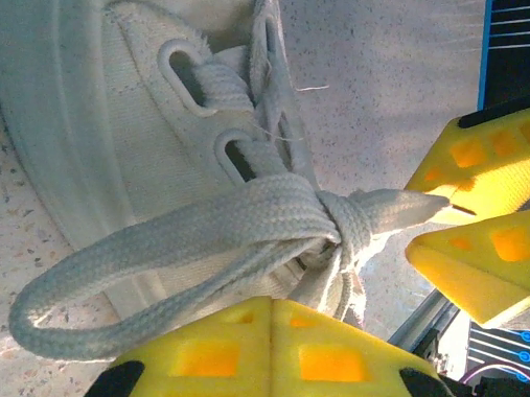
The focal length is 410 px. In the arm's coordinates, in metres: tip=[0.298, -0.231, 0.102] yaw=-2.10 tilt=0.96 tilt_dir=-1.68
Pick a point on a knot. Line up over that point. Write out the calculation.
Knot: pixel (341, 220)
Spot straight below the gripper: (223, 303)
Offset right in the picture ≈ 0.030 m
Offset up in the picture ≈ 0.018 m
Picture right, in the arm's axes = (cos(yaw), sin(yaw)) = (cos(-2.10), sin(-2.10)) = (-0.505, -0.863)
Picture up, in the arm's axes = (-sin(yaw), cos(yaw)) = (0.863, -0.505)
Move = offset right * picture right + offset up * picture up = 0.030 * (-0.505, -0.863) + 0.018 * (0.863, -0.505) = (0.000, -0.035) m
Target = tip + move = (0.298, -0.231) + (0.000, -0.035) = (0.298, -0.266) m
Distance to move = sqrt(0.000^2 + (-0.035)^2) = 0.035 m
Already lined up (within 0.02 m)? 0.035 >= 0.02, so no
